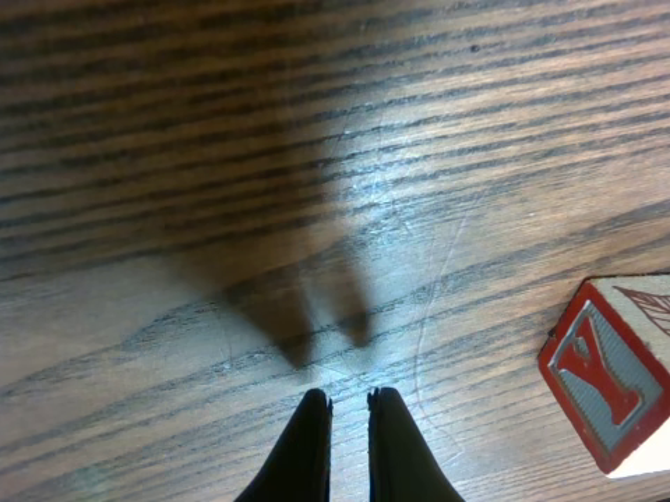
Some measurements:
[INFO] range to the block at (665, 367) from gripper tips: 6.1 cm
